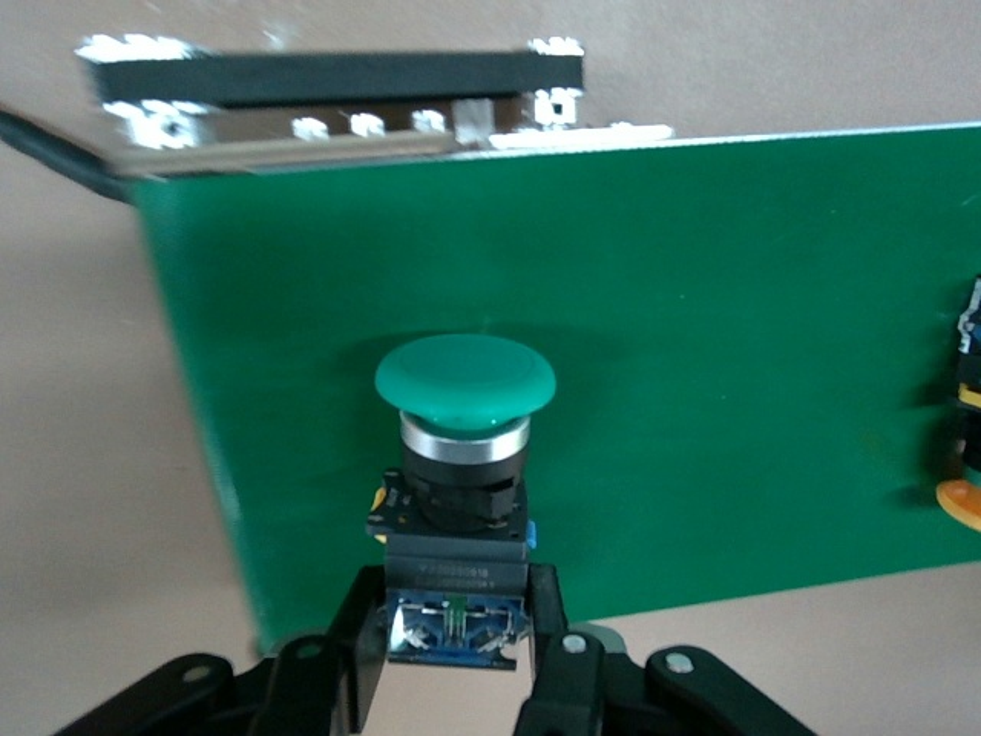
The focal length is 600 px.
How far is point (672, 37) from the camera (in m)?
0.203
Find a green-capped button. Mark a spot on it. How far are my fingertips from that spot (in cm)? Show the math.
Where the fingertips would meet: pixel (458, 599), depth ≈ 16.4 cm
Green-capped button: pixel (462, 382), depth ≈ 12.5 cm
Forward = object depth - fingertip depth = 12.5 - 16.4 = -3.9 cm
Right of the fingertips ≈ 0.3 cm
Down from the fingertips ≈ -6.1 cm
Distance = √(forward² + right² + down²) = √((-3.9)² + 0.3² + (-6.1)²) = 7.2 cm
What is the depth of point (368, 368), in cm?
16.0
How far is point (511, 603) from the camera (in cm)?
13.5
